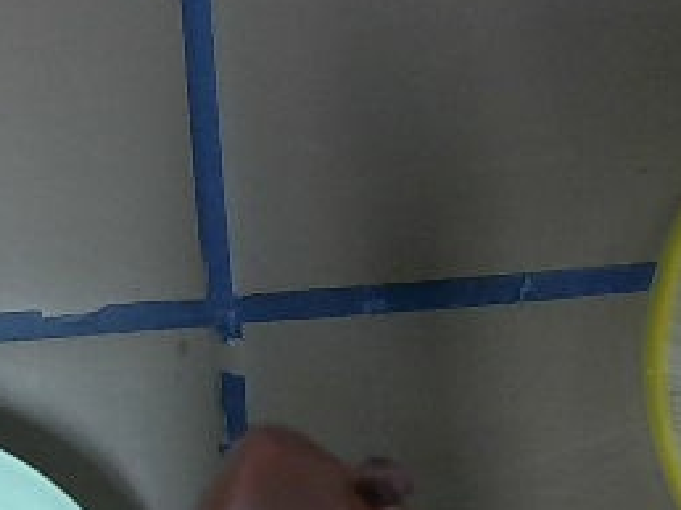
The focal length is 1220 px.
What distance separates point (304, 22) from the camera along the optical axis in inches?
16.82

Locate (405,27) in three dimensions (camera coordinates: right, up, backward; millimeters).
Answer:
(22, 78, -431)

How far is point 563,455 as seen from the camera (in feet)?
1.460

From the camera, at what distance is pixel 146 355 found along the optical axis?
0.425 m

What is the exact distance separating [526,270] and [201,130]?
0.406ft

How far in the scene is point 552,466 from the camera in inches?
17.51

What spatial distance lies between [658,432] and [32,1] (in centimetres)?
26.4

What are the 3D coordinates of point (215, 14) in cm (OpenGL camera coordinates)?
(-4.3, 8.3, -42.3)

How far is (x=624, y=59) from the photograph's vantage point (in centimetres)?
44.1

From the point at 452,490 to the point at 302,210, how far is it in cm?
11.3

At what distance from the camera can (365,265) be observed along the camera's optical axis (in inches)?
17.05

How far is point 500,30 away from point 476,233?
71 mm

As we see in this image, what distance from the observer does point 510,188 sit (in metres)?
0.438

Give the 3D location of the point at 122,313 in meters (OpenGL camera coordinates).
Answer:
(-0.076, -0.020, -0.423)

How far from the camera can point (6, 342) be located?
1.372ft

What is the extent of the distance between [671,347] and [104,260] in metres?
0.193

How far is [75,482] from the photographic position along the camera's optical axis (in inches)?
16.67
